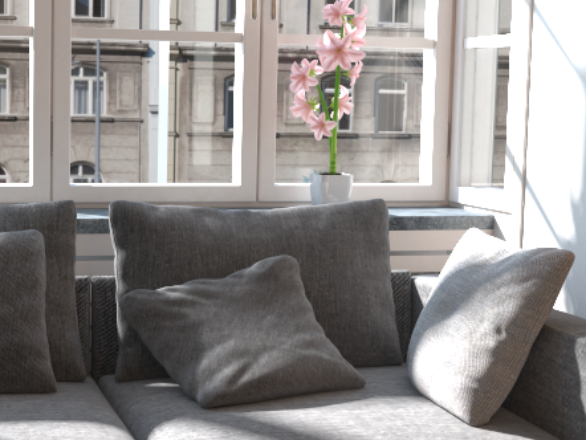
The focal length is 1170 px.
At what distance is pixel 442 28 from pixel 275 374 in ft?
5.57

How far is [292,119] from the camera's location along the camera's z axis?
53.5m

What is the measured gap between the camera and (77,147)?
56.1 meters

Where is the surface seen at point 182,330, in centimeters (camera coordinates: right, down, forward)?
(-28, 28, 295)

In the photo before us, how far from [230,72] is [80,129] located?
8.17 m

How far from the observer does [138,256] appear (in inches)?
124

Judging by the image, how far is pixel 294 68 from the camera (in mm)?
3781

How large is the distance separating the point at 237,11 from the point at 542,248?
32324 mm

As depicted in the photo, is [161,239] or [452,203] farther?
[452,203]

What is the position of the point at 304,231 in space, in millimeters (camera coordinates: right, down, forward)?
(30, 31, 3316)

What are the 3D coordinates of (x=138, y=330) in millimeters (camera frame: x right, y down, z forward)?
(-396, 284, 2987)

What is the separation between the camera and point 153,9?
55794mm

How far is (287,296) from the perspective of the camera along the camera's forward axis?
3.11 metres

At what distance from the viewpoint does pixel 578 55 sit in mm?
3397

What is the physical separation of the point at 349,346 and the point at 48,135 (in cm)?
118

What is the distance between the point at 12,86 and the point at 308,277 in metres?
54.8

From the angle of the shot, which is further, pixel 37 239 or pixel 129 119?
pixel 129 119

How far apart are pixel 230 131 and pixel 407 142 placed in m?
8.02

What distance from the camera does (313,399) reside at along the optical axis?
9.42ft

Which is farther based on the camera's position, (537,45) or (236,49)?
(236,49)

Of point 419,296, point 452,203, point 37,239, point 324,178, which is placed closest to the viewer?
point 37,239

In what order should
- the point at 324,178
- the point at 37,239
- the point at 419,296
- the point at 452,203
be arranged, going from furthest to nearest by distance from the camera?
the point at 452,203 → the point at 324,178 → the point at 419,296 → the point at 37,239

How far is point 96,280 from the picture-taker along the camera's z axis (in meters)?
3.22
